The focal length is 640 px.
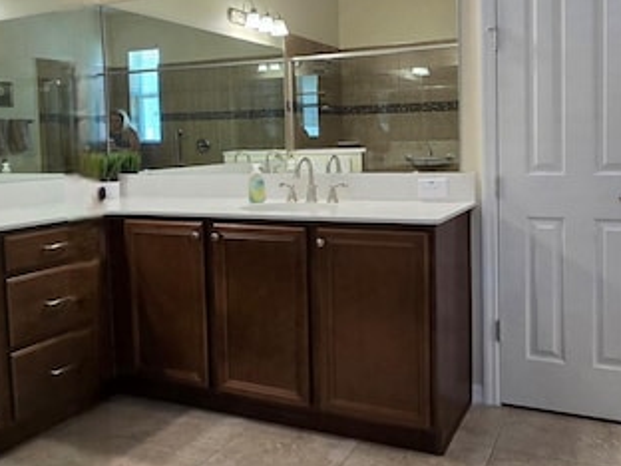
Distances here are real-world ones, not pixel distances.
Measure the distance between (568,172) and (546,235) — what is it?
0.26 m

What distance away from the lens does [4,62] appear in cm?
288

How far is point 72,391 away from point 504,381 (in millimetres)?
1737

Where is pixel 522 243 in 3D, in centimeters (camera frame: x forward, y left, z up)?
(251, -84, -4)

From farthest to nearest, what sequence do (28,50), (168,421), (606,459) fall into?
(28,50)
(168,421)
(606,459)

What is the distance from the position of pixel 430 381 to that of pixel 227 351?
0.83m

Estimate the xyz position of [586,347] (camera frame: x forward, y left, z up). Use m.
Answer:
(2.44, -1.06, -0.44)

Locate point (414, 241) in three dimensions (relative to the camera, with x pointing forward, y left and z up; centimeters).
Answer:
(212, -35, -3)

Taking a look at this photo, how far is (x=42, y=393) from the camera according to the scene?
242 centimetres

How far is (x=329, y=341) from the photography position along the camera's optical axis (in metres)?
2.32

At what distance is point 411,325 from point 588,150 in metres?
0.96

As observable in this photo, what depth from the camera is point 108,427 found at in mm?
2521

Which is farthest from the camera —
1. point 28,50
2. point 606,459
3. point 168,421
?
point 28,50

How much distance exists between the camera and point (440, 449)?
2.20m

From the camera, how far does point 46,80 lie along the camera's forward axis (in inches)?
123

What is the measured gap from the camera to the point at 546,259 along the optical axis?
2476 mm

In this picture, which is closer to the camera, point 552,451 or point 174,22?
point 552,451

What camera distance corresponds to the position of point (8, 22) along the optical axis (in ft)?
9.51

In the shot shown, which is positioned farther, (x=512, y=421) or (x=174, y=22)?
(x=174, y=22)

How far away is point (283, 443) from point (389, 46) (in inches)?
63.9

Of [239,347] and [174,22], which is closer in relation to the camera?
[239,347]

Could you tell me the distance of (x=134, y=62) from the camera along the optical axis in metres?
3.33

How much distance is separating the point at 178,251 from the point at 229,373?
0.53 m
